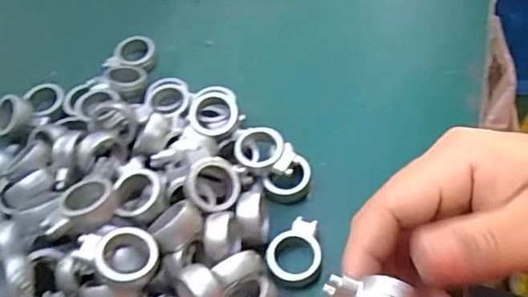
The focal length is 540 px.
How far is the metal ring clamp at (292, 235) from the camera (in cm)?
26.3
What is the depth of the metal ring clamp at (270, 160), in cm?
28.7
